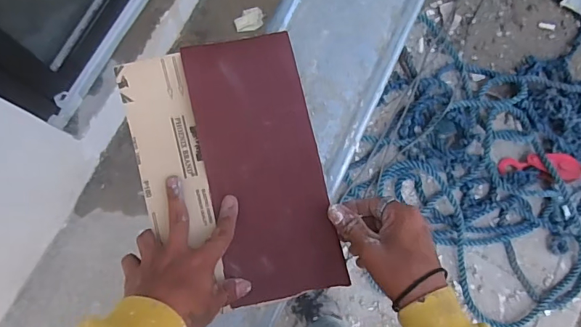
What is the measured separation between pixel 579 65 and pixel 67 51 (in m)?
1.491

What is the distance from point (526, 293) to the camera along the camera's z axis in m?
1.270

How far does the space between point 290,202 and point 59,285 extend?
972 mm

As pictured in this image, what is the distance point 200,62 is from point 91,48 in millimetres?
714

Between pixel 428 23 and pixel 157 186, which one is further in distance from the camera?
pixel 428 23

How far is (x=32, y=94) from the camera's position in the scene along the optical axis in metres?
0.927

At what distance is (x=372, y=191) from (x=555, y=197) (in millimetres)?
539

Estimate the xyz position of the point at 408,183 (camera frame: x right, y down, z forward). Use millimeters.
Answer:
(343, 58, 1291)

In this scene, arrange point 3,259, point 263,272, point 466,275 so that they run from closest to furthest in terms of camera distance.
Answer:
point 263,272 < point 3,259 < point 466,275

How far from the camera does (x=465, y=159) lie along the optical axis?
4.277 feet

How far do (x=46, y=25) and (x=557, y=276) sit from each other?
5.020ft

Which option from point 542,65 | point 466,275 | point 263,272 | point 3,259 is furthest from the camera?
point 542,65

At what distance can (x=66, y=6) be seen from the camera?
1.118 metres

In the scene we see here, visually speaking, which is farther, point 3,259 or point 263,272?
point 3,259

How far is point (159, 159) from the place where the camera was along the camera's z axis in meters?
0.454

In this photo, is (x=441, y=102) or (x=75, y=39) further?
(x=441, y=102)

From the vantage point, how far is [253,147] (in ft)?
1.477

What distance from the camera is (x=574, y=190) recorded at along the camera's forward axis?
1318 millimetres

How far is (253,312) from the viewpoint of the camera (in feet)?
1.428

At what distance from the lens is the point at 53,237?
44.92 inches

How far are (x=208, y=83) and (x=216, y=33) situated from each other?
0.948 meters

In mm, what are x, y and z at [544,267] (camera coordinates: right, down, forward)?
(733, 301, 1285)

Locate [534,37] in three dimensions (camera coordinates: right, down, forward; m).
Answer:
(0.793, -0.410, 1.447)
